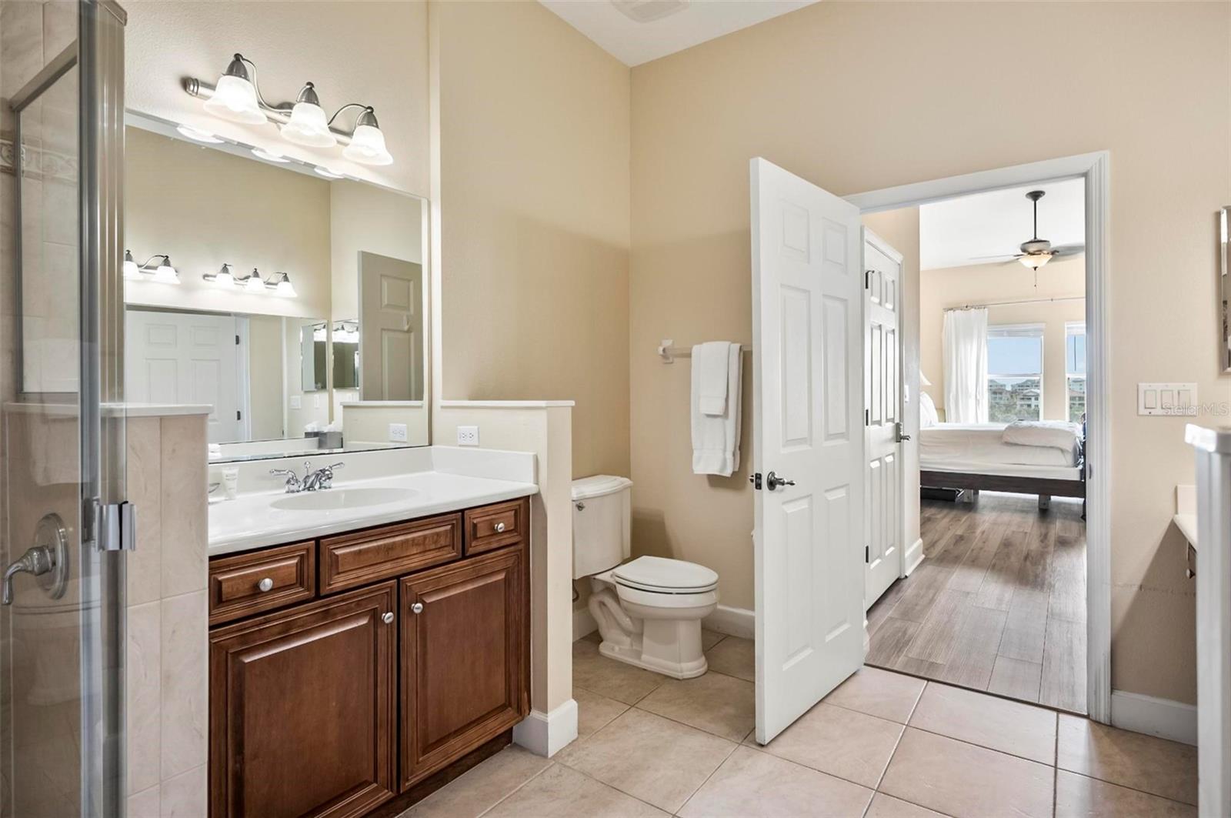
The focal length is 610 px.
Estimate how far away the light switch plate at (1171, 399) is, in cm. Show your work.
Opposite edges: (1137, 399), (1197, 399)
Real size ≈ 21.6 cm
Size in the image = 1197 − 1137 = 60 px
Distance from the camera = focal length × real size / size in the image = 610 × 21.6 / 60 = 219.6 cm
